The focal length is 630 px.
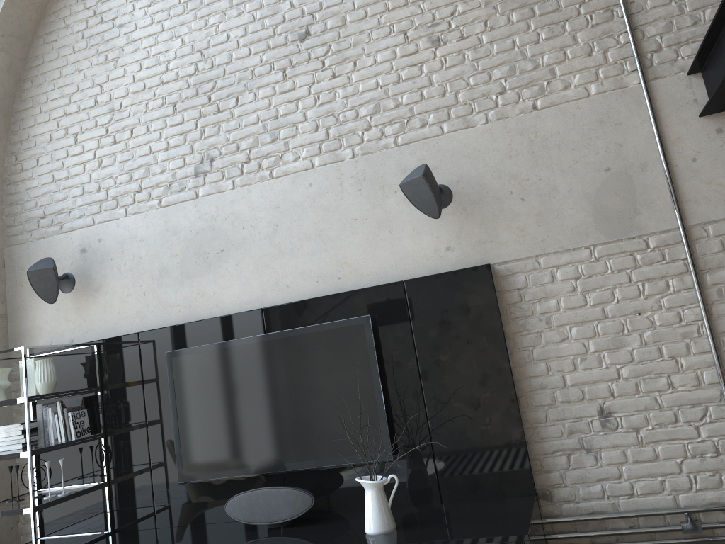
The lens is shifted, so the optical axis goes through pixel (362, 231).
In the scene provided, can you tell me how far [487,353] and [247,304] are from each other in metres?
1.48

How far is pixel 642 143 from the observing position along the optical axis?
3247 mm

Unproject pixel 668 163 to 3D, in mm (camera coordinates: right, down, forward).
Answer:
(1550, -341, 3179)

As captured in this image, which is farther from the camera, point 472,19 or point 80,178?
point 80,178

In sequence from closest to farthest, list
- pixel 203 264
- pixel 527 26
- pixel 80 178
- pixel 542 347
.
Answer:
pixel 542 347 < pixel 527 26 < pixel 203 264 < pixel 80 178

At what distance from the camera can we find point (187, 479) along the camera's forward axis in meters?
3.63

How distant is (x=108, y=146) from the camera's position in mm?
4343

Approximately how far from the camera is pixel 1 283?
4.43 metres

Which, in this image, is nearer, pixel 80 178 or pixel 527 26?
pixel 527 26

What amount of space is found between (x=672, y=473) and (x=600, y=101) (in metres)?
1.90

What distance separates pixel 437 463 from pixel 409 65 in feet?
7.36

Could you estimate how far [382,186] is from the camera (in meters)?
3.66

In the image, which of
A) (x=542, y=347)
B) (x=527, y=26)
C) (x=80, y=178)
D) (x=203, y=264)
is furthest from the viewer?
(x=80, y=178)

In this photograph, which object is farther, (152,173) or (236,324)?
(152,173)

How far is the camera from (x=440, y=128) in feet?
11.8

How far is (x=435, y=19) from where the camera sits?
3.71 metres

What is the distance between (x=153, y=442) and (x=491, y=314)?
2.19m

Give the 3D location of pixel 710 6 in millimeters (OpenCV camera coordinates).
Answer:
(1800, -1164, 3240)

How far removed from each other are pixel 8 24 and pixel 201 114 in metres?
1.67

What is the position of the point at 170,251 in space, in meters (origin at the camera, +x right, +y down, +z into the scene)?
(-1.25, 0.13, 4.06)

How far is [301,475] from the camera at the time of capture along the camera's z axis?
349 centimetres

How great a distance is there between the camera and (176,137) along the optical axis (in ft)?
13.7

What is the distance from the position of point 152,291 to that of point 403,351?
1735 mm
